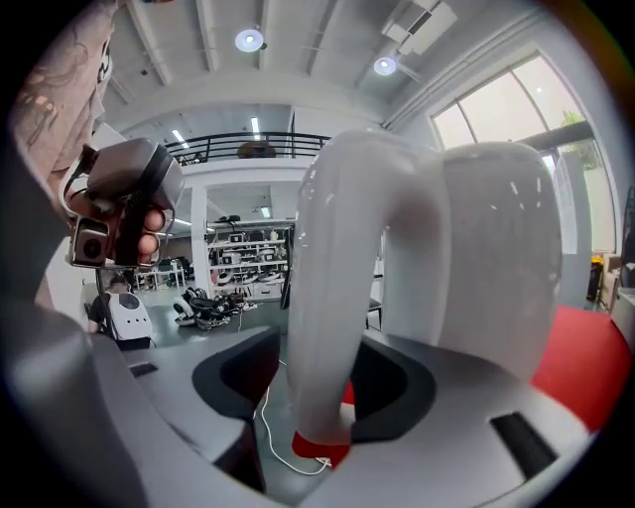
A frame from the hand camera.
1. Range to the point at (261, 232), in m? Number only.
2.562
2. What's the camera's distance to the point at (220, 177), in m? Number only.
2.223
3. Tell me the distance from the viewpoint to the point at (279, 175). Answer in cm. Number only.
247.9
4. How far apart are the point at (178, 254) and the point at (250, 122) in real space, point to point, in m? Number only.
5.057
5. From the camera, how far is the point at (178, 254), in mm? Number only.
4325
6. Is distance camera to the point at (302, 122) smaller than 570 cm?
Yep.
